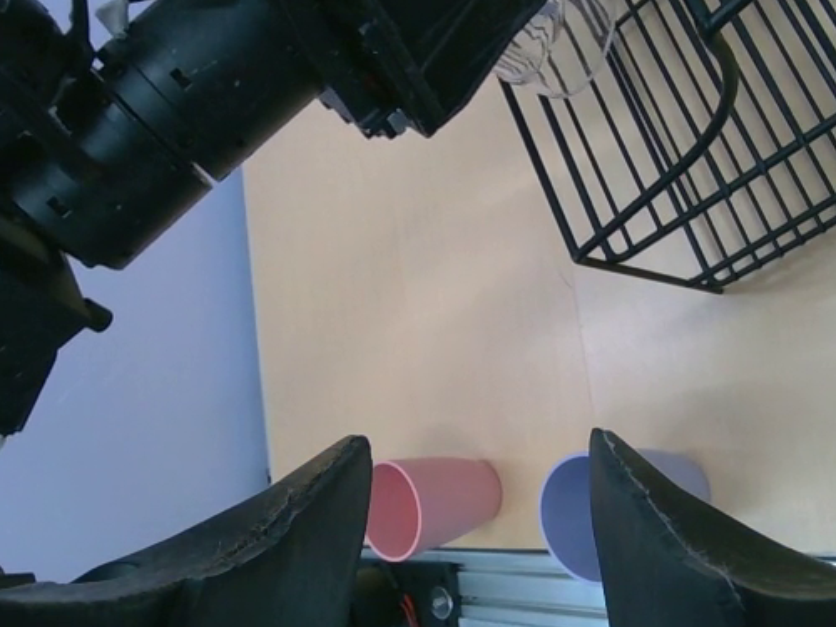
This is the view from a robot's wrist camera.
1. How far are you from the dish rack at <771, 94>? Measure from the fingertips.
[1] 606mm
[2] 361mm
2
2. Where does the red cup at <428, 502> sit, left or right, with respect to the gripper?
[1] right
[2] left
2
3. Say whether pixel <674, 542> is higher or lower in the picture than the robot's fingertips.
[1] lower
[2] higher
1
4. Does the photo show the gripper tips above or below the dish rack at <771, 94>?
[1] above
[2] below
2
